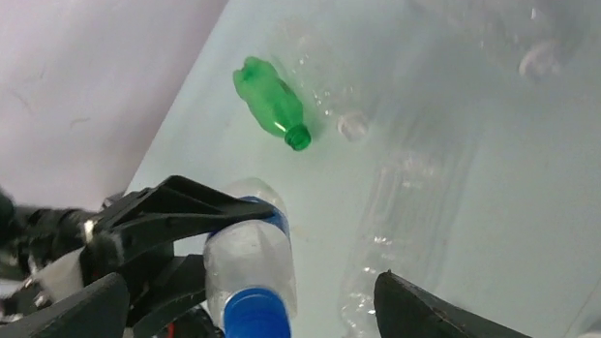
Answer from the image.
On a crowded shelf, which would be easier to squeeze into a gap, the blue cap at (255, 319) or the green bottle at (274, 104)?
the blue cap
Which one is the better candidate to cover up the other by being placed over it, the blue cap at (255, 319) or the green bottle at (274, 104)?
the green bottle
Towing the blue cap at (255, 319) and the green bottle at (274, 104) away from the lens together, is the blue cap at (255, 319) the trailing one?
yes
